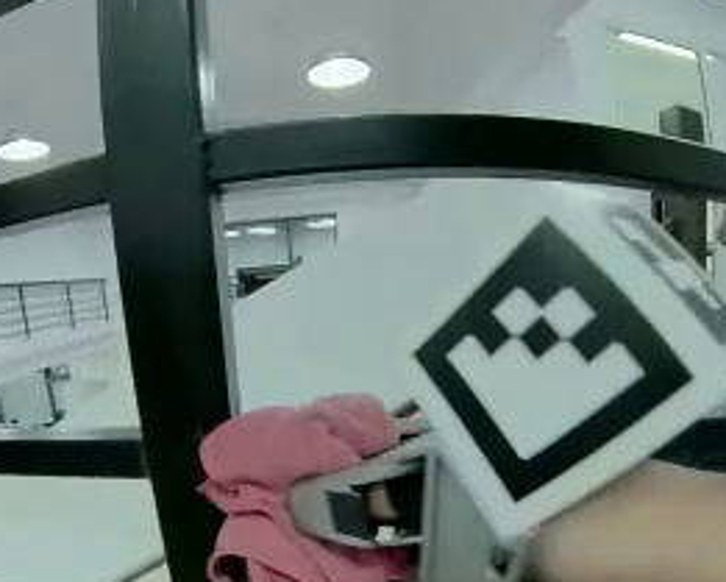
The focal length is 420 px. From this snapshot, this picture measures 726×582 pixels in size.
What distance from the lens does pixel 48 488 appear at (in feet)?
5.896

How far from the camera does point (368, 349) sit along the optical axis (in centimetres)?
188.5

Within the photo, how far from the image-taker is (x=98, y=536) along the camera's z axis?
1806mm

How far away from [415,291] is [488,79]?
3.502m

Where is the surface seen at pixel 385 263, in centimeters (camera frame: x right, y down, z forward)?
(9.6, -12.0, 188.8)

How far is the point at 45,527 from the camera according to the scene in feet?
5.875

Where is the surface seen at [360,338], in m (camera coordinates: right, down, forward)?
(-0.009, 0.205, 1.883)

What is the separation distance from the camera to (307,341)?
6.146ft

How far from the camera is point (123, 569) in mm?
1809

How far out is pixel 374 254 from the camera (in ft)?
6.184

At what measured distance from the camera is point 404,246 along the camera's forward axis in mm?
1888

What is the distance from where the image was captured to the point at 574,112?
317.8 centimetres

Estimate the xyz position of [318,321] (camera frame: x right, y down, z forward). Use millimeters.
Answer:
(-192, 131, 1877)
